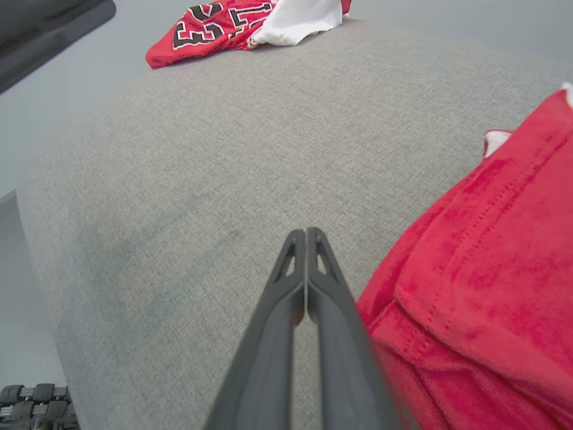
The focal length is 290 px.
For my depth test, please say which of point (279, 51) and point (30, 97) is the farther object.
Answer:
That's point (30, 97).
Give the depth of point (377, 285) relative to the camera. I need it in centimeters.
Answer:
Depth: 10.9 cm.
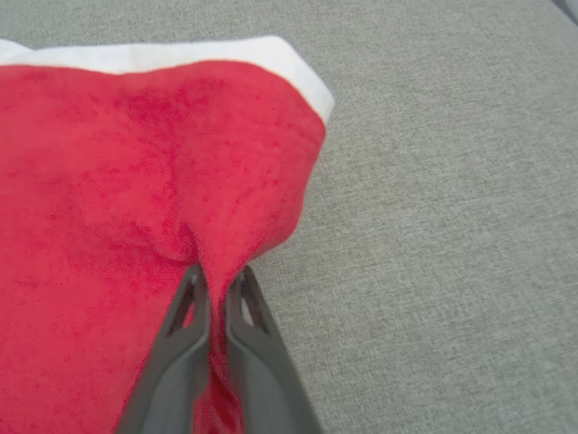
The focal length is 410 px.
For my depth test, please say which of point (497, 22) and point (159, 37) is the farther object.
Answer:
That's point (497, 22).
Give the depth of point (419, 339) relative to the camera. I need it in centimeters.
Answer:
Depth: 15.5 cm.
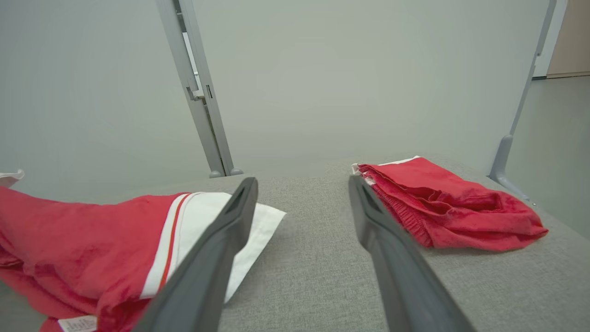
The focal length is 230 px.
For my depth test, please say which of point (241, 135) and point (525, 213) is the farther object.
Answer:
That's point (241, 135).
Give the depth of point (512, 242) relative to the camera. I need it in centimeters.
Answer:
Depth: 22.4 cm.
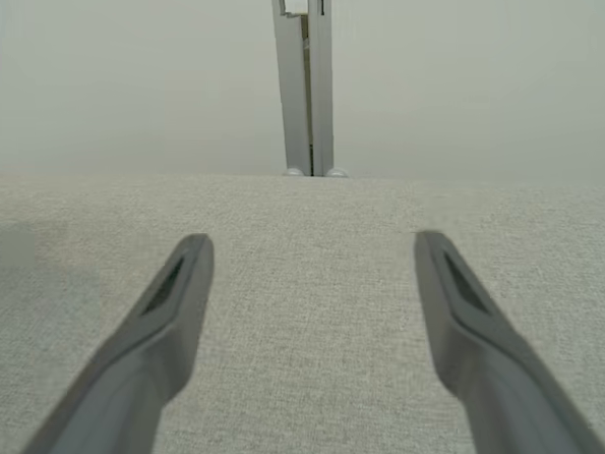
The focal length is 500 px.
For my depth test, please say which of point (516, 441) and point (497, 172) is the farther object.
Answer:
That's point (497, 172).
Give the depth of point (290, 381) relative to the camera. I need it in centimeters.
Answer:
Depth: 25.1 cm.
